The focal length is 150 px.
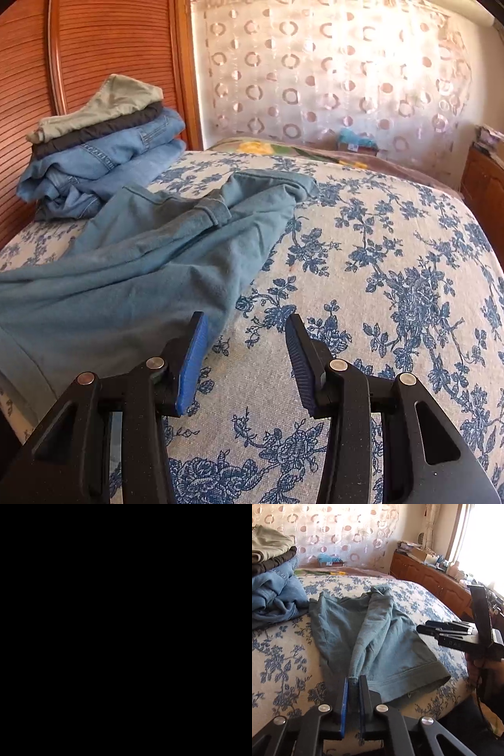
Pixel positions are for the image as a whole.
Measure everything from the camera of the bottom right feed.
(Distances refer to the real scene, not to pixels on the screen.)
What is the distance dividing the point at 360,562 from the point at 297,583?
6.432 ft

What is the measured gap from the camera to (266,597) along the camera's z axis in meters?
0.185

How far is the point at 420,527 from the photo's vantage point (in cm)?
202.0

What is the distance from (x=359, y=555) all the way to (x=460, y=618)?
1.619m

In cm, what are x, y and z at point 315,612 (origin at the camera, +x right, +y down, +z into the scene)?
(-11.3, -3.4, 25.2)

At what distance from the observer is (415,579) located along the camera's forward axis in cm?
188.6

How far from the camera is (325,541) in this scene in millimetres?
1676

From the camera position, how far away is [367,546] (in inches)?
76.65

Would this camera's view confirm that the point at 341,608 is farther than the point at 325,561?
No

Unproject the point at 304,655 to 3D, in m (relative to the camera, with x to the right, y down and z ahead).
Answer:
(-0.107, 0.037, 0.195)

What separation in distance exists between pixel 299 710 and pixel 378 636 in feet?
0.480

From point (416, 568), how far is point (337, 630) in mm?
1900

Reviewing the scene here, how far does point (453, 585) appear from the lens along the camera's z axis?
54.21 inches

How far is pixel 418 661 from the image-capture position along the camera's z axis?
234 mm

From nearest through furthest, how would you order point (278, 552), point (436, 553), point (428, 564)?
point (278, 552), point (428, 564), point (436, 553)

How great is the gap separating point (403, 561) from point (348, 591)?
1960 millimetres

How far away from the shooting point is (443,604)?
534 mm

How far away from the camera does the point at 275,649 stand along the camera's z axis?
0.184 m

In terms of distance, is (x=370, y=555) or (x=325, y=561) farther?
(x=370, y=555)

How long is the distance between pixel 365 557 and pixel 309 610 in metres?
2.071

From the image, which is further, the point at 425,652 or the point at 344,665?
the point at 425,652

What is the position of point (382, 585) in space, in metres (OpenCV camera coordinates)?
(0.018, -0.157, 0.502)

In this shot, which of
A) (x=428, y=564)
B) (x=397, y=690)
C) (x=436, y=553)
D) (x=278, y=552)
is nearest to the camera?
(x=397, y=690)
